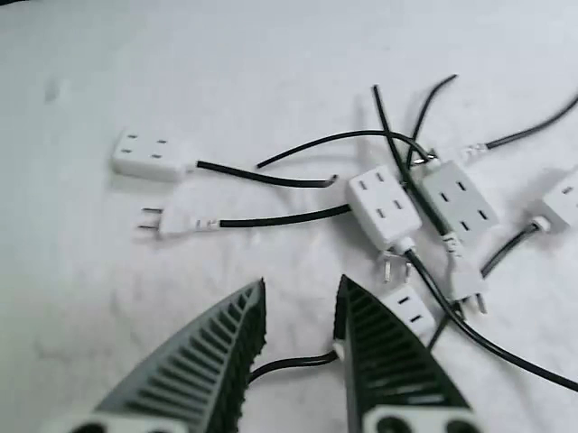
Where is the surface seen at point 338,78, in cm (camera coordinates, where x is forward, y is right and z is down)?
(32.4, 3.8, -11.0)

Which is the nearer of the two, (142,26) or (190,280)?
(190,280)

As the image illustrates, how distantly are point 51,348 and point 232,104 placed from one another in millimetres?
210

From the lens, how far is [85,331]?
0.258 metres

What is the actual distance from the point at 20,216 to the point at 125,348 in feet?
0.424

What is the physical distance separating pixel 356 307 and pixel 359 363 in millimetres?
20

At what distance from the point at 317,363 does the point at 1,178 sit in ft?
0.880

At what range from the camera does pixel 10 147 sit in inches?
12.48

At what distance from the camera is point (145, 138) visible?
28.8 centimetres

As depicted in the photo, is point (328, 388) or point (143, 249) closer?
point (328, 388)

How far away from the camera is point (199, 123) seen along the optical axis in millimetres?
315

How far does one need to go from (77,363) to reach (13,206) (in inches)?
5.07

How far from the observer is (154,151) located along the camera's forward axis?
284 mm

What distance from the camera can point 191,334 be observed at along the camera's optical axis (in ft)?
0.328

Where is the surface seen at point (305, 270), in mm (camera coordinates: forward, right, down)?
(264, 10, 35)

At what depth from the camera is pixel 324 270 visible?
0.264 m

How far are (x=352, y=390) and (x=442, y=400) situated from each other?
0.066 ft

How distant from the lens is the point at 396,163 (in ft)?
0.864

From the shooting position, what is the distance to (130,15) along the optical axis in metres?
0.365

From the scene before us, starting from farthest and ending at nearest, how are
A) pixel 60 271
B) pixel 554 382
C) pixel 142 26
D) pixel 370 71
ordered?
pixel 142 26
pixel 370 71
pixel 60 271
pixel 554 382

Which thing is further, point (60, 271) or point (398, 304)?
point (60, 271)

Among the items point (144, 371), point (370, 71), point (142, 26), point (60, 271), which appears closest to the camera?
point (144, 371)

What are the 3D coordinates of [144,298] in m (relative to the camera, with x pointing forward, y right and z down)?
(0.264, -0.094, 0.053)
